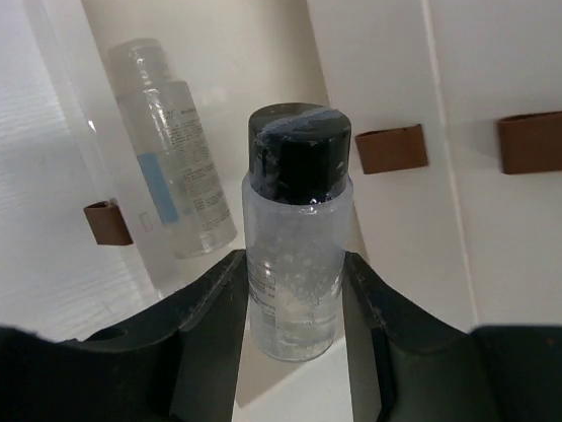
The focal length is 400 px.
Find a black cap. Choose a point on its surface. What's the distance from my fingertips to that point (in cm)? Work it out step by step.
Where the fingertips would meet: pixel (295, 259), depth ≈ 14.9 cm
Black cap: pixel (299, 157), depth ≈ 10.2 cm
Ahead = object depth - fingertip depth = 10.2 - 14.9 = -4.7 cm
Right of the fingertips ≈ 0.3 cm
Down from the fingertips ≈ -3.2 cm
Total distance = sqrt(ahead^2 + right^2 + down^2) = sqrt((-4.7)^2 + 0.3^2 + (-3.2)^2) = 5.7 cm
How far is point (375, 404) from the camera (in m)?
0.073
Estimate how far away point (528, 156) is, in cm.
14.4
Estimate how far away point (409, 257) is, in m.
0.225
